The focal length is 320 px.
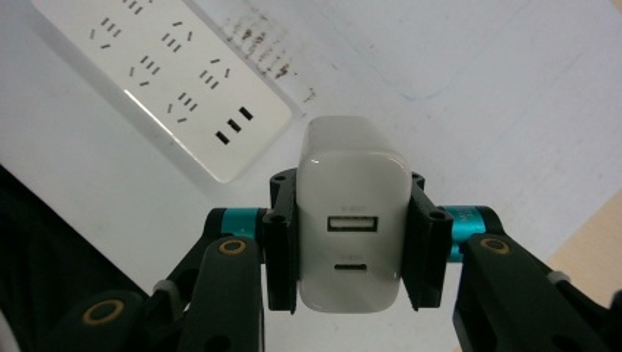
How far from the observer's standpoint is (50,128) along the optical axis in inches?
11.25

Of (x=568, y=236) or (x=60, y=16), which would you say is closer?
(x=60, y=16)

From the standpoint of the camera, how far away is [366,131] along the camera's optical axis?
0.097 metres

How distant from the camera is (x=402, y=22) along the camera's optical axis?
0.291 meters

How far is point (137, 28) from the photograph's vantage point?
0.836ft

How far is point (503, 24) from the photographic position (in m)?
0.294

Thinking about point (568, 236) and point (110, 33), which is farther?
point (568, 236)

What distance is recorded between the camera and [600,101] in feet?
0.995

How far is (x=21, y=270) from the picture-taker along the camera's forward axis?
0.293 m

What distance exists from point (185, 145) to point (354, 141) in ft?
0.691

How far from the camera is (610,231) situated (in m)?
0.316

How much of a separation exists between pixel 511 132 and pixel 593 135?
82 mm

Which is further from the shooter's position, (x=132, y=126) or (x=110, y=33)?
(x=132, y=126)

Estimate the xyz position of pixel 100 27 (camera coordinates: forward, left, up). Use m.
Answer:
(0.253, 0.168, 0.119)

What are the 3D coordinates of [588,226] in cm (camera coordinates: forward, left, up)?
(31.4, -27.6, -5.1)

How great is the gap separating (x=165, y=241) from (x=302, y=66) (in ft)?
0.678

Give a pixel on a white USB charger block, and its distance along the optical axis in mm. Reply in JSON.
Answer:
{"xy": [352, 228], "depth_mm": 88}

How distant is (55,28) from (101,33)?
65mm
